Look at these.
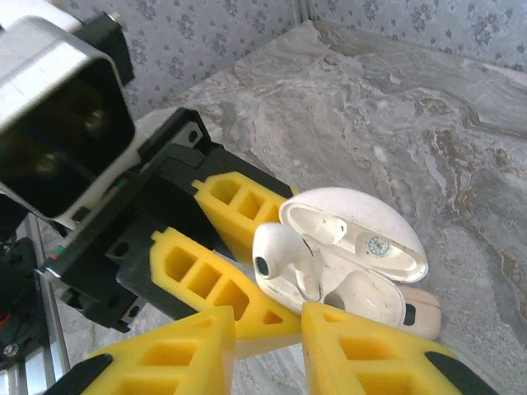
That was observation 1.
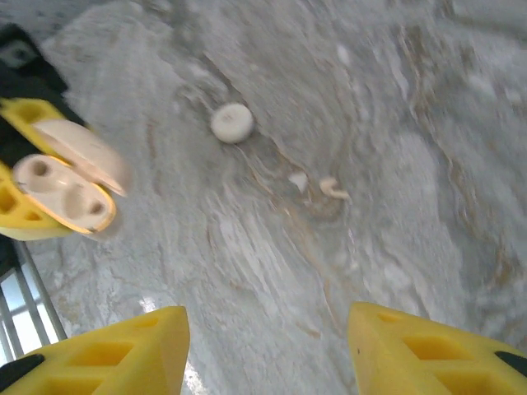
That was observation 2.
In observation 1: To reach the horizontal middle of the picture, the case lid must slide left.
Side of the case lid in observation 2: left.
